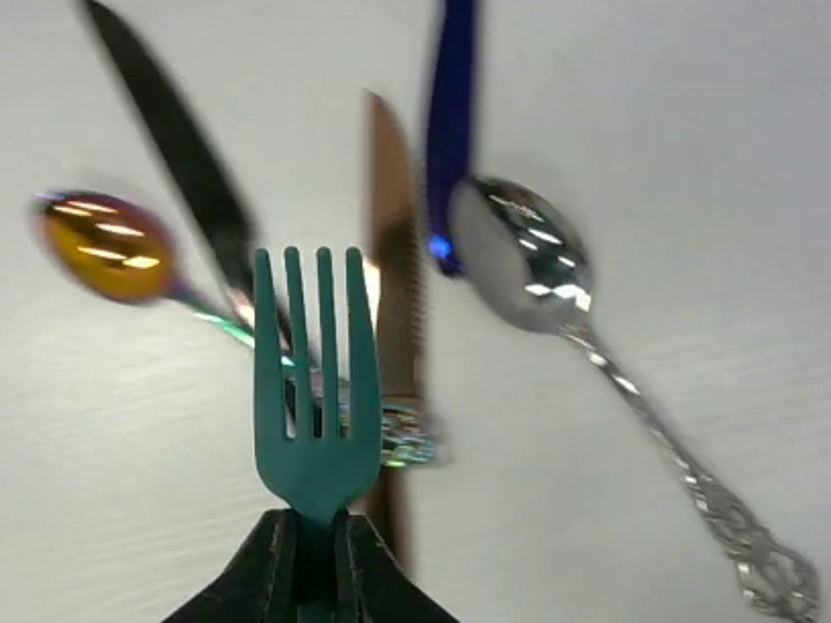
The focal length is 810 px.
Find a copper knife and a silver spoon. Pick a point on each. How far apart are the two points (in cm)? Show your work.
Copper knife: pixel (396, 253), depth ≈ 28.4 cm
Silver spoon: pixel (522, 257), depth ≈ 26.2 cm
Difference across the image ≈ 3.9 cm
Depth difference = 28.4 - 26.2 = 2.2 cm
Total distance = √(difference across the image² + depth difference²) = √(3.9² + 2.2²) = 4.5 cm
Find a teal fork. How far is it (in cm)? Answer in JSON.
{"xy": [318, 471], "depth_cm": 14.3}
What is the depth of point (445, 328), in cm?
27.8
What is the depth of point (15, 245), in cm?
33.3
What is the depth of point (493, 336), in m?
0.27
